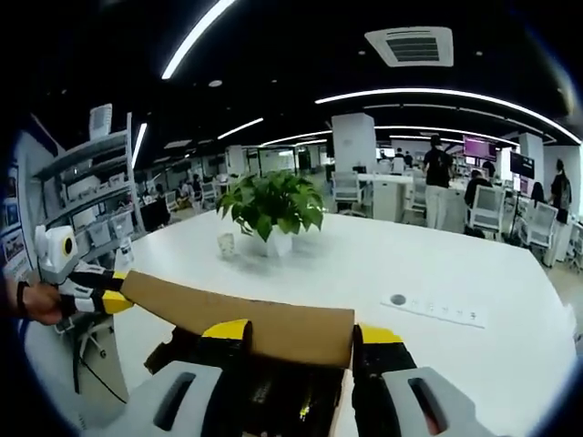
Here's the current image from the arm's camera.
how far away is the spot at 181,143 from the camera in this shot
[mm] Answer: around 4569 millimeters
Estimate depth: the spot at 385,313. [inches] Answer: around 15 inches
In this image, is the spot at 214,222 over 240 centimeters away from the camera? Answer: no
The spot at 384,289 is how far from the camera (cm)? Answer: around 46 centimeters
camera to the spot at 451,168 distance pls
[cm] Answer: around 193 centimeters
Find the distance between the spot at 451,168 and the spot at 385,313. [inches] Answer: around 105 inches
